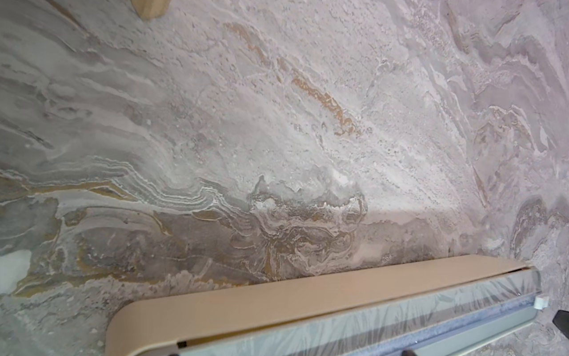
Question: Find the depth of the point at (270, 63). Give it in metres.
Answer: 0.204m

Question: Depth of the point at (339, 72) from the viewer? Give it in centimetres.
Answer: 23.4cm

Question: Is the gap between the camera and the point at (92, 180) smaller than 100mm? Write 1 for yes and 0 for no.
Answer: 0

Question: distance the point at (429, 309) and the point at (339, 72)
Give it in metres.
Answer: 0.171m

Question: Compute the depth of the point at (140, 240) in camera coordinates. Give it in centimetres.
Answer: 16.0cm

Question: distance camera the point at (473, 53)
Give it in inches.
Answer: 13.2in

